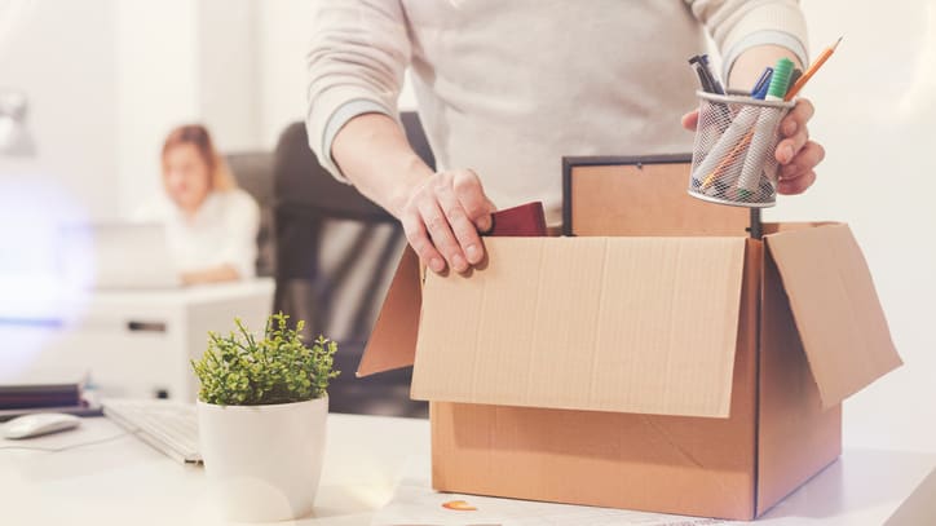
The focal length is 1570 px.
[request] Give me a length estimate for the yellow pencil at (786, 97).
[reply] 0.6 feet
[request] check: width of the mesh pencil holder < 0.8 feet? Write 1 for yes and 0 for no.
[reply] 1
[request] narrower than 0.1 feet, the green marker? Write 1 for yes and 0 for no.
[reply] 1
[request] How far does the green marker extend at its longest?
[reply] 0.4 feet
